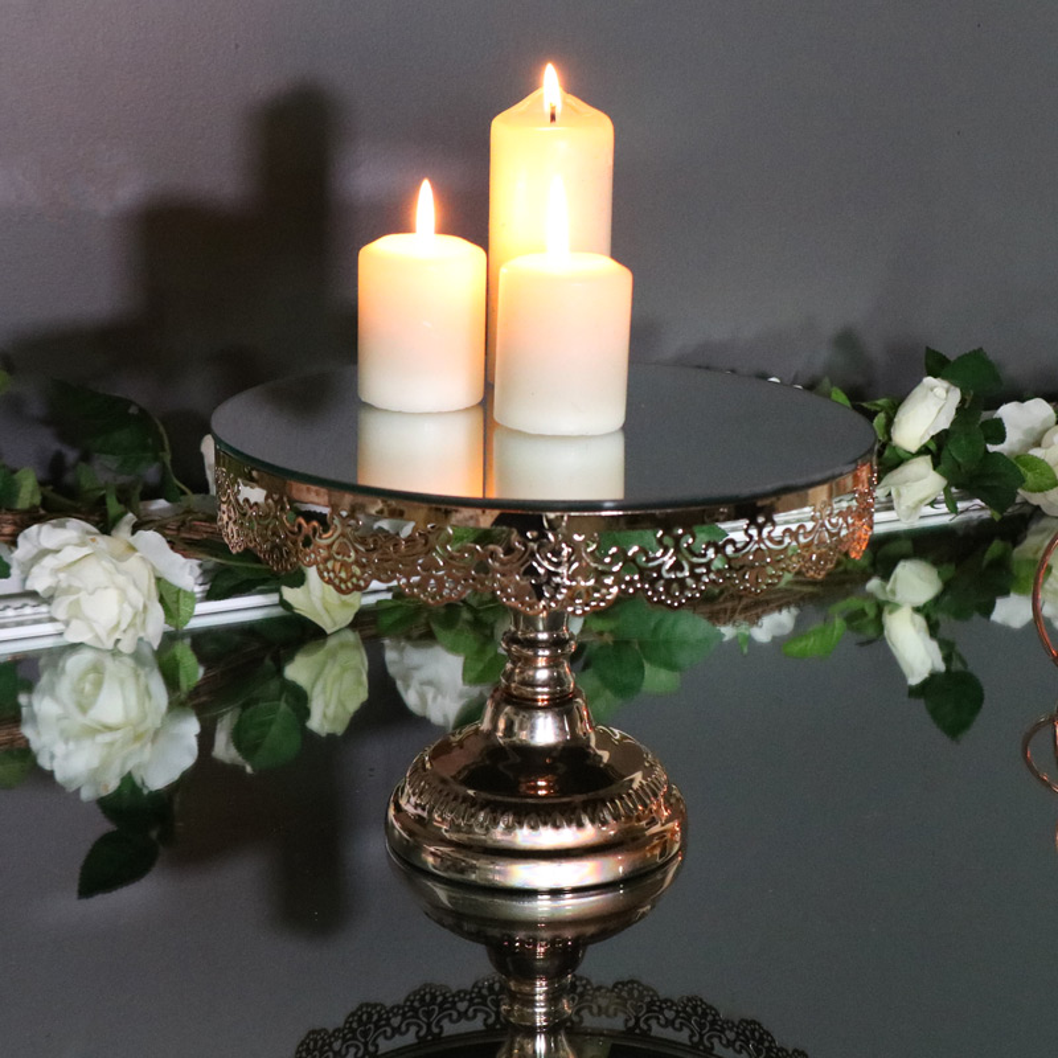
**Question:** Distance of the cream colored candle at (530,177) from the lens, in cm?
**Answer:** 106.5 centimetres

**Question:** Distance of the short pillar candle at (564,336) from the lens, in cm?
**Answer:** 98.5 centimetres

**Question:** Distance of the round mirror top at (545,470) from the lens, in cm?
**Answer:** 95.4 centimetres

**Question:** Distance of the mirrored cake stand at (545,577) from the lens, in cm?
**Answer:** 90.8 centimetres

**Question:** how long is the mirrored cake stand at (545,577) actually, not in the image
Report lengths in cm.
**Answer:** 27.9 centimetres

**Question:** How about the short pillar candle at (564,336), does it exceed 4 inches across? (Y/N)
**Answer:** N

